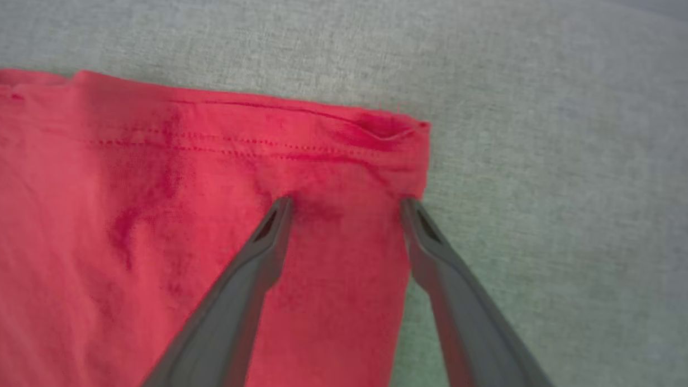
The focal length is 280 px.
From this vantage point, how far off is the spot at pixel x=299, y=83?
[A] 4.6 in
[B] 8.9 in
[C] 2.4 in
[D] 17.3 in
[A]
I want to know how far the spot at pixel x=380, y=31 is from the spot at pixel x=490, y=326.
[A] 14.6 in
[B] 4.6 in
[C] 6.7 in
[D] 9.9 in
[B]
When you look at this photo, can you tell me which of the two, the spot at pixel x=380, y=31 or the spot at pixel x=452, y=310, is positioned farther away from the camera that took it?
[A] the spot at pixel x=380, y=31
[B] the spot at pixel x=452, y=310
[A]
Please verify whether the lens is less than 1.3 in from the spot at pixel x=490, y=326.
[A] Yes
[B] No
[B]
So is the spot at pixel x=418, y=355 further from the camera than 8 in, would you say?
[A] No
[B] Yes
[A]
